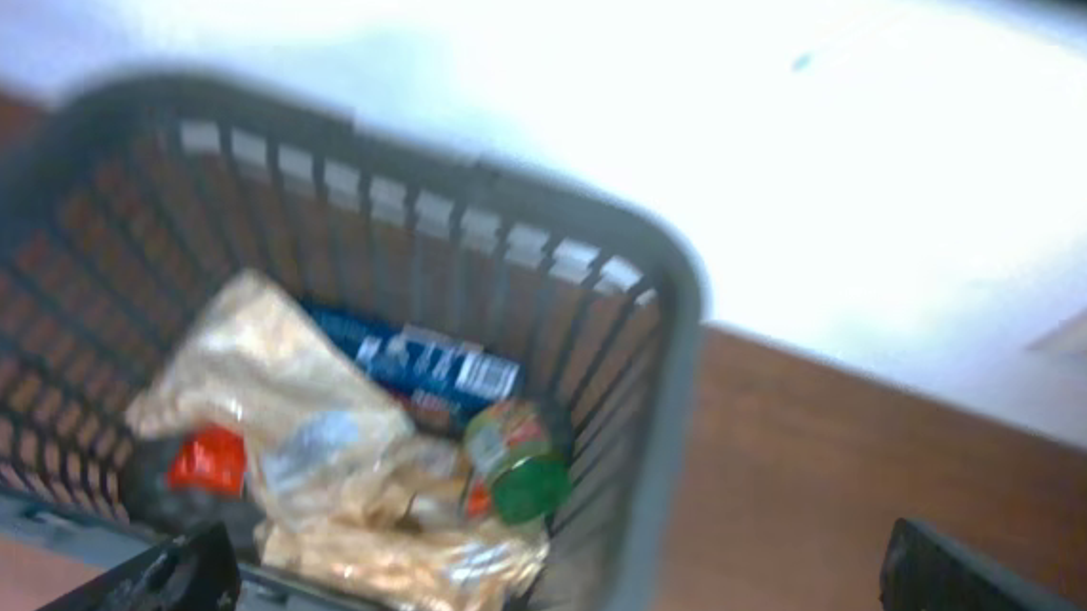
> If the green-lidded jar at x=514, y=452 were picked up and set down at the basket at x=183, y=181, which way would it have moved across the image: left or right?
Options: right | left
left
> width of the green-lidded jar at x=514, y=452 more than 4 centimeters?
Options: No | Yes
Yes
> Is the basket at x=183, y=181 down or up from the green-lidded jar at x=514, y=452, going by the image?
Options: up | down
up
